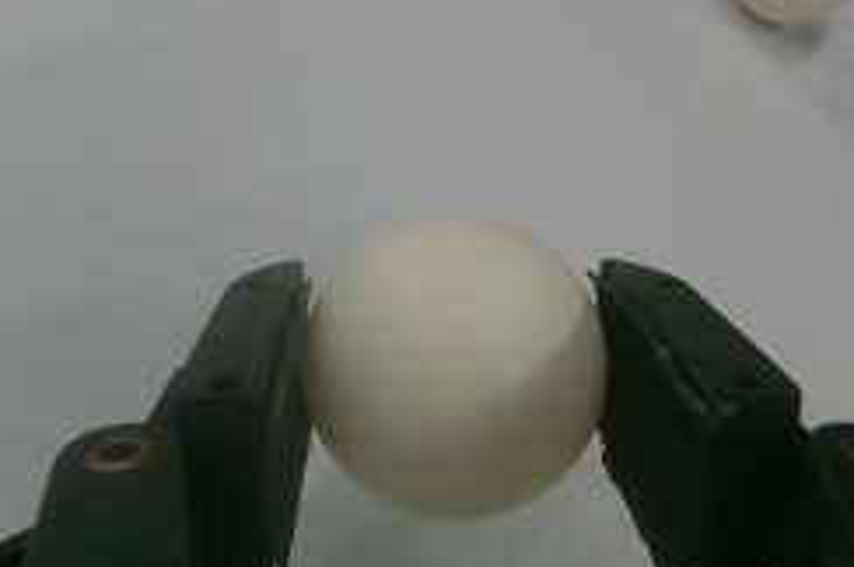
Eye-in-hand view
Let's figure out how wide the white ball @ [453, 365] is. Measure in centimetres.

around 3.5 cm

